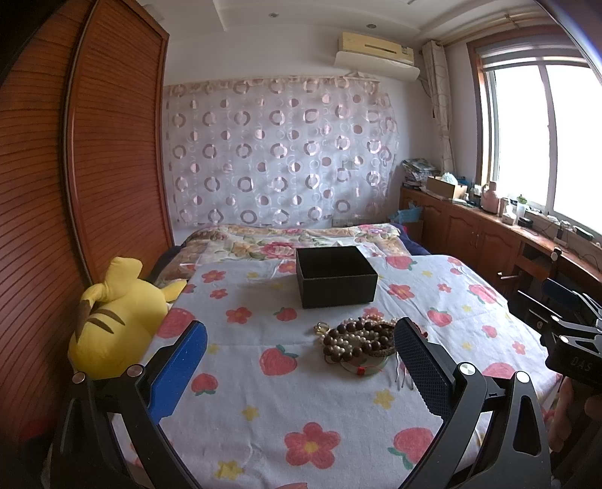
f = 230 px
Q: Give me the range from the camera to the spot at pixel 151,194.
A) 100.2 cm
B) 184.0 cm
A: A
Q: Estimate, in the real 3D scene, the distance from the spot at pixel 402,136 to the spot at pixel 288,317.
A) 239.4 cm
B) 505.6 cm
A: A
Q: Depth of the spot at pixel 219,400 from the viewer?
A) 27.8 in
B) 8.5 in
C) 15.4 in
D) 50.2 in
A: B
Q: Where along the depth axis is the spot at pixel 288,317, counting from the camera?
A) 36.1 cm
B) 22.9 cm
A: A
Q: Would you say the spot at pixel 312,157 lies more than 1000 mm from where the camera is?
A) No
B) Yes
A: B
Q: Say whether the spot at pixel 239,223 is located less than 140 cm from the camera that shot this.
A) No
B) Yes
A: A
